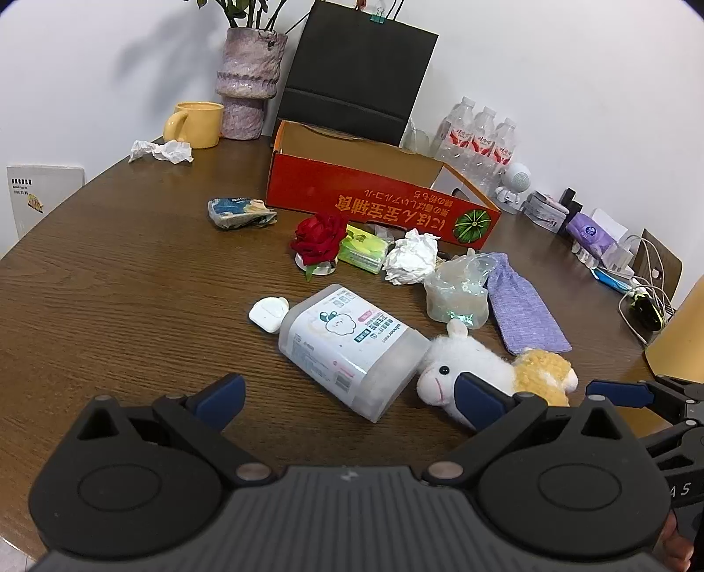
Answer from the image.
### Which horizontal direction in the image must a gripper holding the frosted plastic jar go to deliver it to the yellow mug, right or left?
Left

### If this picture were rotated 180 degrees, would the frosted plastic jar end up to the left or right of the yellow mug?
Left

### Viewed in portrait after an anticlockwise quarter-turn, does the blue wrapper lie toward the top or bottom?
Bottom

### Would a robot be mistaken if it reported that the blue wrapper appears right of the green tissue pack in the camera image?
Yes

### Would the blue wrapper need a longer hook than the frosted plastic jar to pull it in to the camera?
Yes

